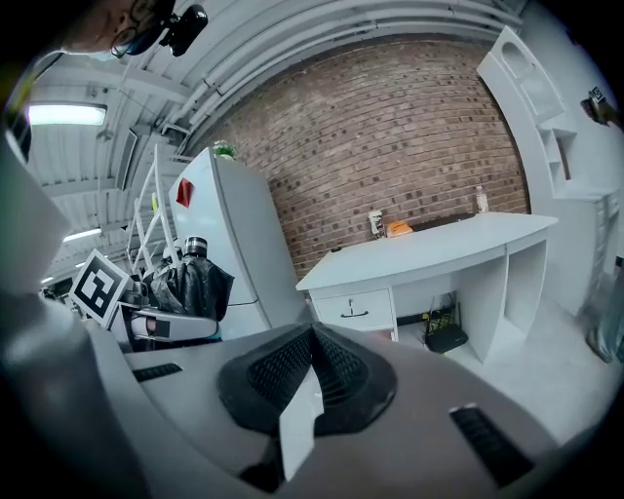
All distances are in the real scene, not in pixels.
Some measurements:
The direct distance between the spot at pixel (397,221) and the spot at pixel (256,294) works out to 96.3 cm.
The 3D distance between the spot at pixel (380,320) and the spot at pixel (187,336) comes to 59.9 cm.
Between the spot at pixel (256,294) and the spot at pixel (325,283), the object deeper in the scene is the spot at pixel (256,294).
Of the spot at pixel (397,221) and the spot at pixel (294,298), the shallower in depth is the spot at pixel (397,221).
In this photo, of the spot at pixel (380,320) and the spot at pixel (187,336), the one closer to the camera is the spot at pixel (187,336).
